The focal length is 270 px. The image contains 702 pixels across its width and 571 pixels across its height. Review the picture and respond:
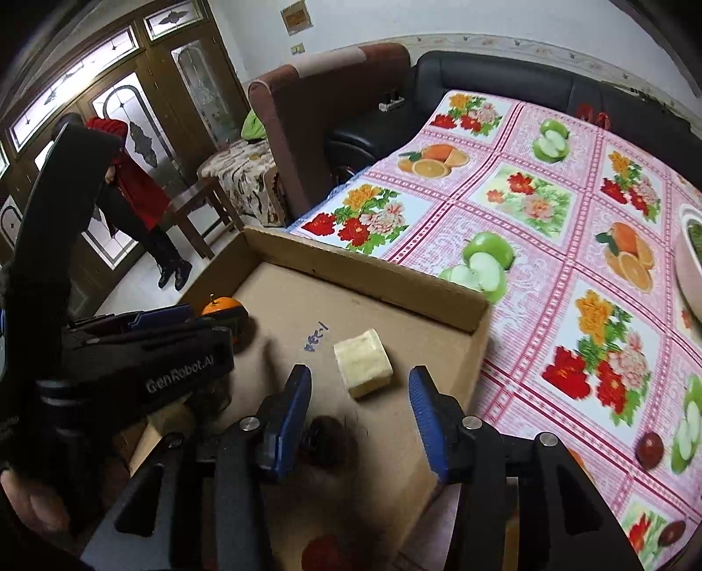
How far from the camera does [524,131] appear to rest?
25.1 cm

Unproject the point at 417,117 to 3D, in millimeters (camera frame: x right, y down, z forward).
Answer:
(297, -939, 1115)

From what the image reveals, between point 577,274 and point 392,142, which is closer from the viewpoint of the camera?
point 577,274

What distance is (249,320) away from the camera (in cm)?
20.3

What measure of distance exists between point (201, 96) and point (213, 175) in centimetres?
128.0

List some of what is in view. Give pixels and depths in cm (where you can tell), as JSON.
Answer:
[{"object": "dark red fruit", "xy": [650, 444]}, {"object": "pale cut block", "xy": [362, 363], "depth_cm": 14.0}, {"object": "fruit-printed cloth", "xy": [571, 211], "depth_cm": 20.2}, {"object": "dark round fruit", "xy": [327, 439], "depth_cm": 12.4}]

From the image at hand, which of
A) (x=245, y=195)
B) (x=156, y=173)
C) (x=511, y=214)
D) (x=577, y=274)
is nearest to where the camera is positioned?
(x=577, y=274)

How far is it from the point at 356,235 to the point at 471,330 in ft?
0.441

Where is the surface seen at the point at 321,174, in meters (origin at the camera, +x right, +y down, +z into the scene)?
(-0.185, -0.640, 1.241)

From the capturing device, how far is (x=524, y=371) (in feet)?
0.472

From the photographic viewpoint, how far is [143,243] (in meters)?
1.371

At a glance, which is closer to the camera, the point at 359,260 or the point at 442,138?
the point at 359,260

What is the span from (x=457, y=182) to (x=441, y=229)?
78mm

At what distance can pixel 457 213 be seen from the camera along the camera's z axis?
22.9 cm

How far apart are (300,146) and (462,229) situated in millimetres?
1127

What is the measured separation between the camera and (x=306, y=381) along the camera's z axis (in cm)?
10.8

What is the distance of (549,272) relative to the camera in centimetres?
17.6

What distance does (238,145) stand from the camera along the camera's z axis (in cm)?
198.9
